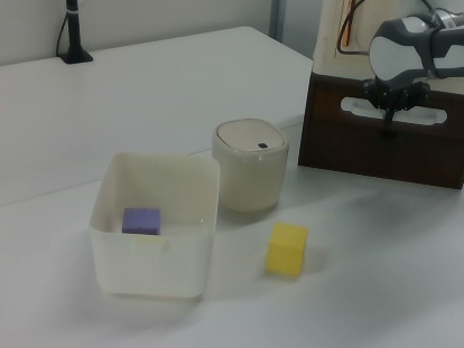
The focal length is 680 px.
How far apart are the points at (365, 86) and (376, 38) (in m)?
0.240
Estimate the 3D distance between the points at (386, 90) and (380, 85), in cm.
1.6
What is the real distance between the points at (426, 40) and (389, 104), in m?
0.357
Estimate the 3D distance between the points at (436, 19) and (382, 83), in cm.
24.1
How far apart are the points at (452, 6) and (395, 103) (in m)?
0.300
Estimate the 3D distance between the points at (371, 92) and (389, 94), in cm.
3.2
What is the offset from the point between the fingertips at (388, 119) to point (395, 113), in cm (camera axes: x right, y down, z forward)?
0.8, -0.8, -2.4
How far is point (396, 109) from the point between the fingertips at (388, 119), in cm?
4.6
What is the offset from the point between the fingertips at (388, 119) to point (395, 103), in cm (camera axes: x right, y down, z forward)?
0.5, -2.5, -3.9
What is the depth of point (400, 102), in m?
1.246
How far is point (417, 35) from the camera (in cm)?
92.6
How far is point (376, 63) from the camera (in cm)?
100.2
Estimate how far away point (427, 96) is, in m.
1.235
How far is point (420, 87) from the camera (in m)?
1.221
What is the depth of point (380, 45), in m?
0.983
